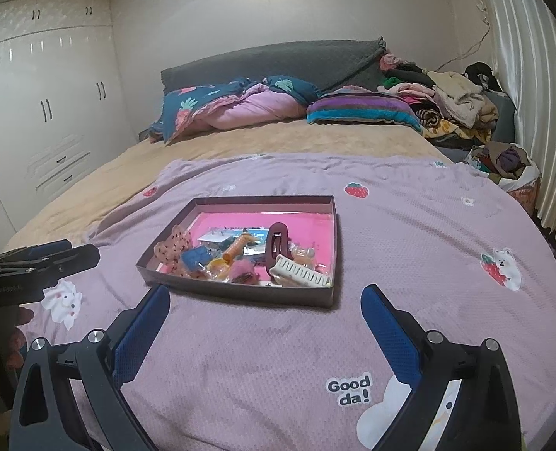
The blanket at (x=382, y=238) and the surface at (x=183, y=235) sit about 345 mm from each other.
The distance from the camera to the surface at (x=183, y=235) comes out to 395 mm.
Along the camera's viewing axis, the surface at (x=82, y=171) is 1790 mm out.
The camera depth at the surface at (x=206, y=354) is 244 mm.
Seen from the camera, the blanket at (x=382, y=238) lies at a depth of 377 mm.
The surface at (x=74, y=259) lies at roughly 123 mm from the camera.
